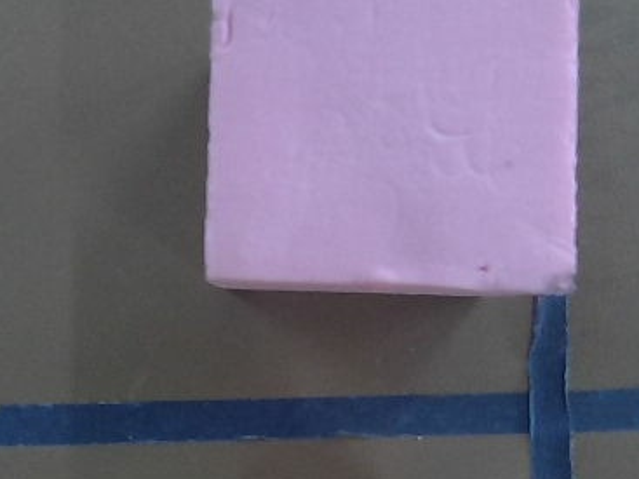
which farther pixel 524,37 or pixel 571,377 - Pixel 571,377
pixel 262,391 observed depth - 7.5 inches
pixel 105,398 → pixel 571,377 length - 4.4 inches
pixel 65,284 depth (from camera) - 7.4 inches
